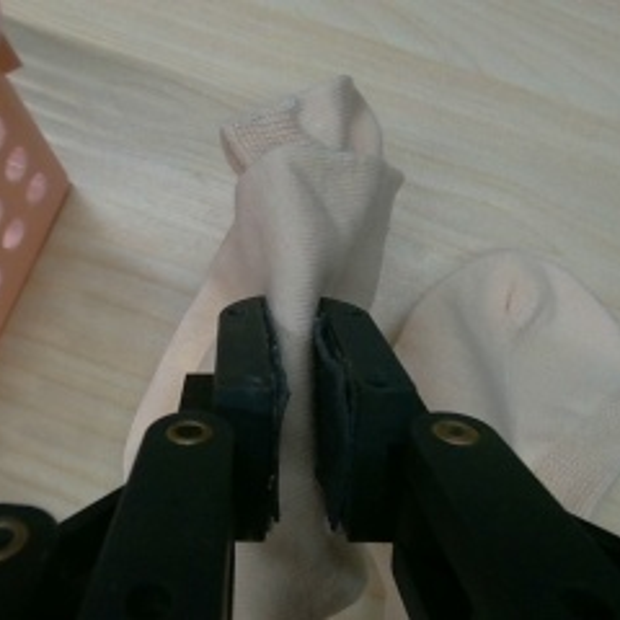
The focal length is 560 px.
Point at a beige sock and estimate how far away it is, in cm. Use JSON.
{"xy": [520, 357], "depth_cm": 16.8}
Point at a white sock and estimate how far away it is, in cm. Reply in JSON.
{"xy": [319, 184], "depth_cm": 11.0}
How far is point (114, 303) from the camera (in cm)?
17.7
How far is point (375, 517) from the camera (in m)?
0.080
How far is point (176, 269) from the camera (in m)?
0.178
